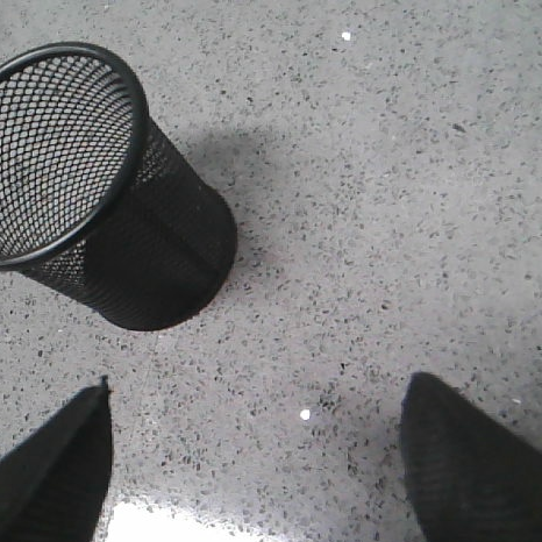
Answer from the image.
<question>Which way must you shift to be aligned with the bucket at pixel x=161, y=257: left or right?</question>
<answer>left</answer>
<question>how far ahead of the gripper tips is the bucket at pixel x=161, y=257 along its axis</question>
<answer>111 mm</answer>
